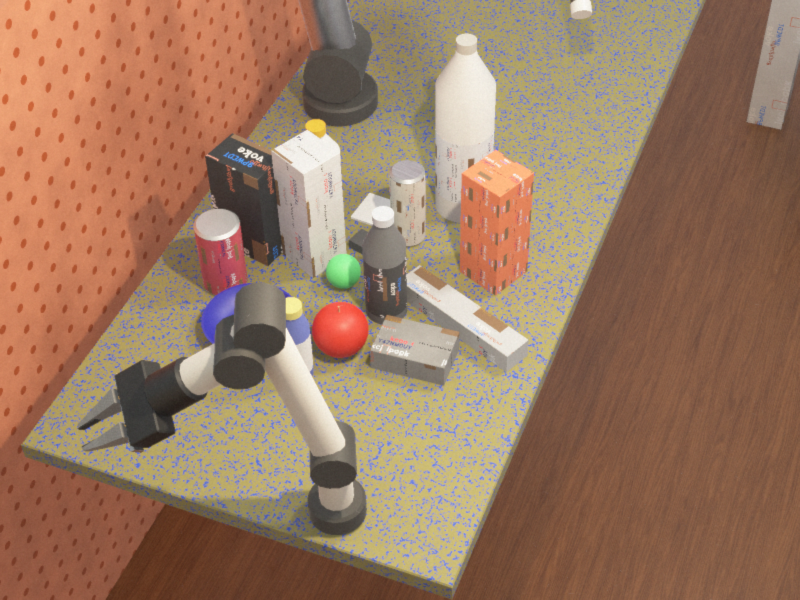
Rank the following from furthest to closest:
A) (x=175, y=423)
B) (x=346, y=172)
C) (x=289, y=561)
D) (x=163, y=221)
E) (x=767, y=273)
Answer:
(x=767, y=273) → (x=289, y=561) → (x=163, y=221) → (x=346, y=172) → (x=175, y=423)

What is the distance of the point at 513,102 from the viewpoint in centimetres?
232.2

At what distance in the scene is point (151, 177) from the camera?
2404 millimetres

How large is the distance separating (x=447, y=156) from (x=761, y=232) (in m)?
1.573

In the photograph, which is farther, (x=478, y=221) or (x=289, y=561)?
(x=289, y=561)

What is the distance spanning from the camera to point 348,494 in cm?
169.1

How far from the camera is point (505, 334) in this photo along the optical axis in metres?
1.905

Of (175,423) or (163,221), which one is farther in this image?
(163,221)

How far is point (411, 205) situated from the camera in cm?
201.6

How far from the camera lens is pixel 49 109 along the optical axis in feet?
6.693

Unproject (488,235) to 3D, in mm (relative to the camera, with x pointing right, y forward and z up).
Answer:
(126, 1934, 92)

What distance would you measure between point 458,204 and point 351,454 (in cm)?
58.1

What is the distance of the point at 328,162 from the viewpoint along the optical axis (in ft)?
6.278

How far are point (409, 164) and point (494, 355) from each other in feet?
1.051

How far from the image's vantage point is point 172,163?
97.10 inches

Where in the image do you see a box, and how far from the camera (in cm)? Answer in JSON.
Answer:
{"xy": [465, 319], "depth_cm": 192.6}

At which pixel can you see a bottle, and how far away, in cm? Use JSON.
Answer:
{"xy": [384, 268], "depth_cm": 188.6}

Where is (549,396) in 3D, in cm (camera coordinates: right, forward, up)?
(33.1, 301.7, -21.4)

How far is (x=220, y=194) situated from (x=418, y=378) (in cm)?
41.0
